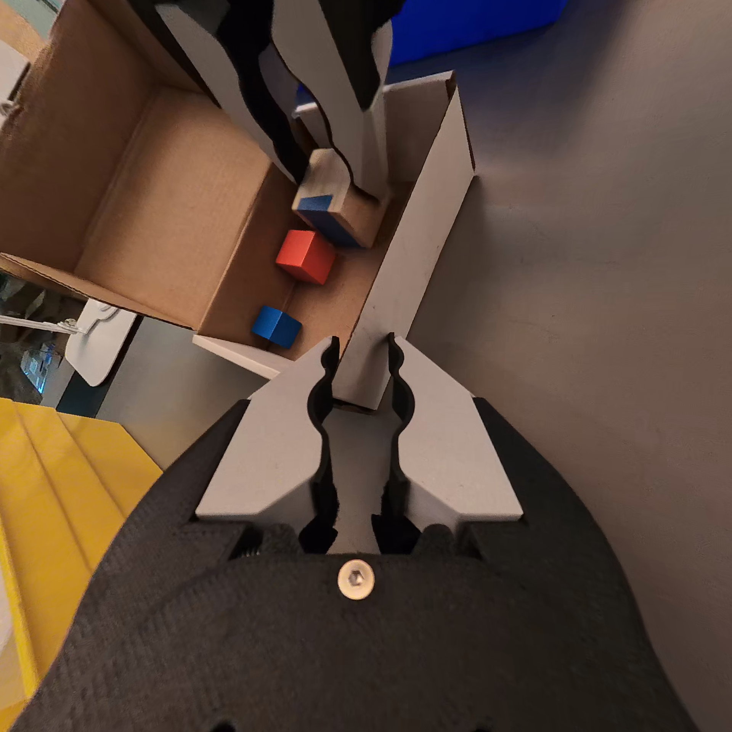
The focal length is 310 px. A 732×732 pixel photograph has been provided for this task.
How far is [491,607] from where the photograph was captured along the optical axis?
0.05 meters

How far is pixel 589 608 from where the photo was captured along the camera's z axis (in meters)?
0.05

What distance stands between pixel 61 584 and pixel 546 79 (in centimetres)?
33.2

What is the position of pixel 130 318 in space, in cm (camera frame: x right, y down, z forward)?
(-26.9, -5.4, 35.1)

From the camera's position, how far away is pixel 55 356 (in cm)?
226.2

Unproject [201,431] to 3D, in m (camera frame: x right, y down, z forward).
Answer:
(-0.128, 0.051, 0.239)

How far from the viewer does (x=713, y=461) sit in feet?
0.34

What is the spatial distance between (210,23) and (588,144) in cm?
17.4

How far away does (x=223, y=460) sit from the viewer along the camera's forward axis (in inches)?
2.96

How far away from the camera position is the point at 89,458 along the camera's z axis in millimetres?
213

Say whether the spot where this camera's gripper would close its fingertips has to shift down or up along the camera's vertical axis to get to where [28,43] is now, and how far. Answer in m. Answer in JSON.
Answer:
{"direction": "up", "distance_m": 0.243}

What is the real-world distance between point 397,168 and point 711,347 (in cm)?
17.9

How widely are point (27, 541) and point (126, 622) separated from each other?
0.13 metres

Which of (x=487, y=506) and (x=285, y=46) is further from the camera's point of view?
(x=285, y=46)

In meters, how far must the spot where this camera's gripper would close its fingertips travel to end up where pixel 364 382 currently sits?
0.02

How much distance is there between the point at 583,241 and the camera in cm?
14.1

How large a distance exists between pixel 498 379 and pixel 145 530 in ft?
0.45

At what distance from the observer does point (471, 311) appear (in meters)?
0.16

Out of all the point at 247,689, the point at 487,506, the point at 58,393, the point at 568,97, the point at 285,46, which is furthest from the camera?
the point at 58,393

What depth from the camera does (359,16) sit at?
0.309 ft

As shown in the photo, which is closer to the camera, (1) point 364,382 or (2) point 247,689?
(2) point 247,689

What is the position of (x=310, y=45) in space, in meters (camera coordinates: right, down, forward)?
(-0.019, -0.111, 0.107)

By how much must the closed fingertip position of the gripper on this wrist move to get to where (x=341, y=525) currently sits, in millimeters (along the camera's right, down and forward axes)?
(-12, 98, 9)

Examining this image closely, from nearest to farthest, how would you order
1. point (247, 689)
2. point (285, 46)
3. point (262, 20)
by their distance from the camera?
1. point (247, 689)
2. point (285, 46)
3. point (262, 20)

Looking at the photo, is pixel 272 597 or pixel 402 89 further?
pixel 402 89

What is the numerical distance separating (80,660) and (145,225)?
22.9 cm

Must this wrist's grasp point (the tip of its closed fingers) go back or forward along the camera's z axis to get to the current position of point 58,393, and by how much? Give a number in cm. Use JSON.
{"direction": "forward", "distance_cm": 25.5}
